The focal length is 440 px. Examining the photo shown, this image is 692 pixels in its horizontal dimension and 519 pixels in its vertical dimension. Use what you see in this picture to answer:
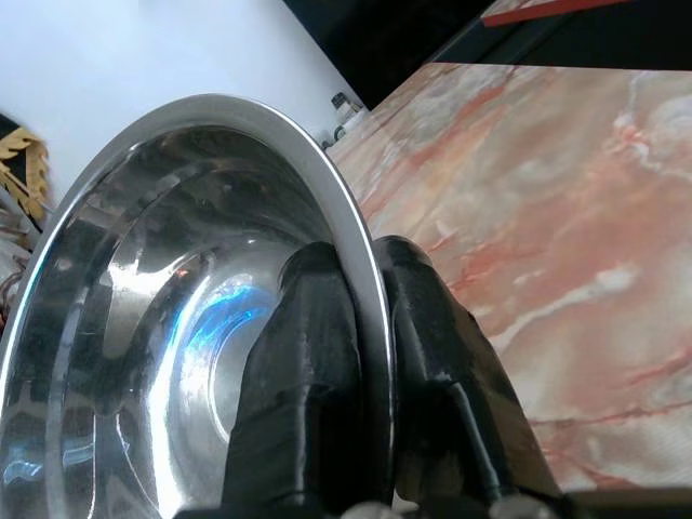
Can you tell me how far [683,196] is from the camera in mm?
208

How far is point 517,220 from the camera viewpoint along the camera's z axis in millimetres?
289

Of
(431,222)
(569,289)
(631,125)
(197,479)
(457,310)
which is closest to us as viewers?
(457,310)

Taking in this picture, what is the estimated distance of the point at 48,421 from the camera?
0.451 ft

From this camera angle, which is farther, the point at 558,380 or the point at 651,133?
the point at 651,133

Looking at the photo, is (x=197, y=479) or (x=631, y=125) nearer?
(x=197, y=479)

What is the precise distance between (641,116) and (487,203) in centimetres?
11.0

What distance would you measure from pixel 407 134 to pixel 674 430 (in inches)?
20.47

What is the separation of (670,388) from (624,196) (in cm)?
11.9

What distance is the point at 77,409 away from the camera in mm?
142

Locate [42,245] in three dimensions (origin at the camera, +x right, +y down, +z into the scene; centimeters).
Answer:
(-9.5, -0.3, 13.6)

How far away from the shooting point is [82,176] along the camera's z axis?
13.4cm

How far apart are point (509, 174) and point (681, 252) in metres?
0.16

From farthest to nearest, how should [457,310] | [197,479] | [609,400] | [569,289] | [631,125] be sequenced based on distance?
[631,125] → [569,289] → [609,400] → [197,479] → [457,310]

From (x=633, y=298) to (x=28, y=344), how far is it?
0.764 feet

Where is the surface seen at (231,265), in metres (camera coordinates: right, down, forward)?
(-0.038, 0.004, 0.147)

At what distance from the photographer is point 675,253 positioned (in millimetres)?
190

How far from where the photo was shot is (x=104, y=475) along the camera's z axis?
5.39 inches

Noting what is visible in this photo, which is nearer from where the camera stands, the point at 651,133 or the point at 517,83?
the point at 651,133

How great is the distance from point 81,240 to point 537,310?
0.20 meters

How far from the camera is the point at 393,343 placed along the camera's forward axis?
65mm

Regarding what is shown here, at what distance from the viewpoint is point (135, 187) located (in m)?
0.13

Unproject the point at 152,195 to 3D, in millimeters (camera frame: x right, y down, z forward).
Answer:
(-60, -19, 137)
